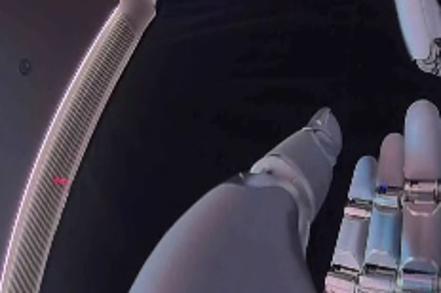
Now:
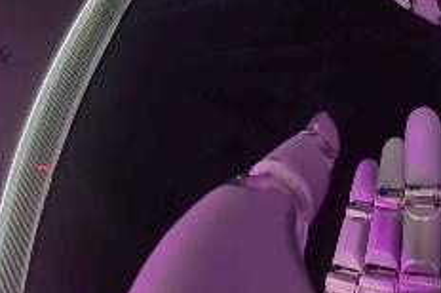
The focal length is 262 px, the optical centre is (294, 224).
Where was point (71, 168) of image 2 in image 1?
[87, 183]
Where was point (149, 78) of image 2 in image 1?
[167, 102]
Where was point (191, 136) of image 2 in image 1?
[208, 163]
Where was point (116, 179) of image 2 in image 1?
[133, 200]
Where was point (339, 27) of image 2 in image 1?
[356, 62]
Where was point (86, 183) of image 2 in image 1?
[102, 200]
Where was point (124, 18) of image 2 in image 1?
[143, 38]
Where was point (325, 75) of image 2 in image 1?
[342, 111]
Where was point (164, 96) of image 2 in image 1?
[182, 121]
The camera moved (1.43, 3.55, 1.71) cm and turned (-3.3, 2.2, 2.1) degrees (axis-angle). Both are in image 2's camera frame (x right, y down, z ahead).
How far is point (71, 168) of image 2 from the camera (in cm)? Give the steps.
In image 1: (87, 183)
Lens distortion: too large to triangulate
Depth by eye ≈ 96.7 cm
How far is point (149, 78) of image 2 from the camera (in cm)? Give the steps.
In image 1: (167, 102)
Lens distortion: too large to triangulate
Depth by eye ≈ 95.2 cm
